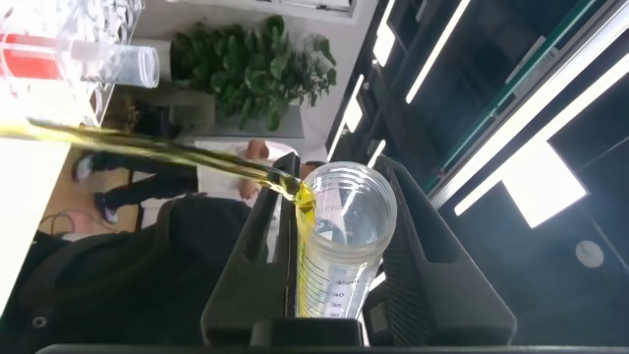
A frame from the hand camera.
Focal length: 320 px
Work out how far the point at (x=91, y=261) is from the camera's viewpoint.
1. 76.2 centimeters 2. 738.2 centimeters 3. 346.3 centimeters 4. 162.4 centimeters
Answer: 1
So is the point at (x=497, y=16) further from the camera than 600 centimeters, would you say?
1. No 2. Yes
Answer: 1
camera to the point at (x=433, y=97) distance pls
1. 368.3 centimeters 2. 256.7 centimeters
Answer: 1
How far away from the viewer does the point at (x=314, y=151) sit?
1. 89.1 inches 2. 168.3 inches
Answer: 2
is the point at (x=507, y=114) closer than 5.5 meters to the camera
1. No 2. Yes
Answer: 2
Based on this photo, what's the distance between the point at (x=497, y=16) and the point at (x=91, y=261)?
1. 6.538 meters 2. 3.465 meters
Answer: 2
